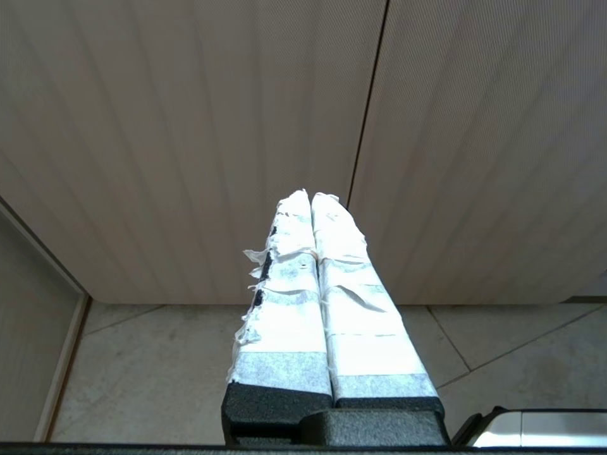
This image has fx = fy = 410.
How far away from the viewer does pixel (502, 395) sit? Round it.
28 inches.
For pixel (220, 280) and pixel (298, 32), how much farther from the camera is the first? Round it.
14 inches.
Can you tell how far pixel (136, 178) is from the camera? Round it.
18 inches.
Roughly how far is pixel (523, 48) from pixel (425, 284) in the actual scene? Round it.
17 inches.
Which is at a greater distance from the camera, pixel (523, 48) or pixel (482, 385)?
Pixel (482, 385).
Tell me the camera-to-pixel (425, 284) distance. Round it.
27 inches.
